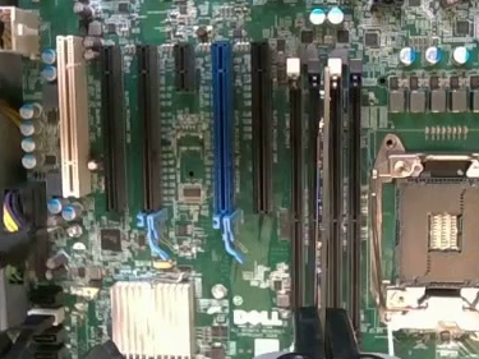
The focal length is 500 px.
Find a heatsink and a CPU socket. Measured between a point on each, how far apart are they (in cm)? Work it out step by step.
Heatsink: pixel (152, 312), depth ≈ 27.5 cm
CPU socket: pixel (454, 280), depth ≈ 26.6 cm
Gap in the image plane ≈ 16.4 cm
Depth gap = 27.5 - 26.6 = 0.9 cm
Distance = √(gap in the image plane² + depth gap²) = √(16.4² + 0.9²) = 16.4 cm
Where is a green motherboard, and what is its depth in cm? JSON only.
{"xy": [442, 99], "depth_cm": 25.6}
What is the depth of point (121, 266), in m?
0.285
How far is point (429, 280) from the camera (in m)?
0.267
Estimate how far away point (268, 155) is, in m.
0.269
